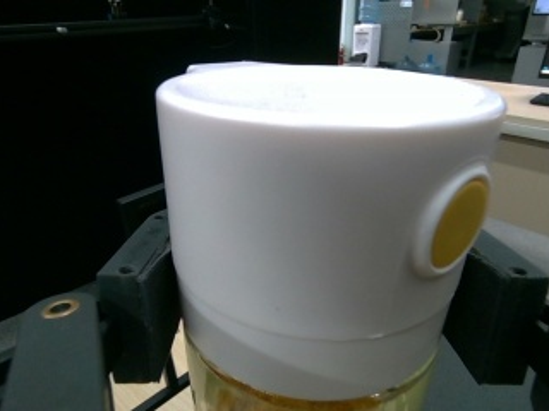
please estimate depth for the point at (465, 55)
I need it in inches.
214 inches

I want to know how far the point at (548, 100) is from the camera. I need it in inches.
56 inches

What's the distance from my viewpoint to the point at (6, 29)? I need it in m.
1.02 metres

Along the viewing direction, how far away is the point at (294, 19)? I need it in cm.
128 centimetres

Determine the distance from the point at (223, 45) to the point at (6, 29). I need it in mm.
734 millimetres

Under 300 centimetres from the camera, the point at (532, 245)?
yes

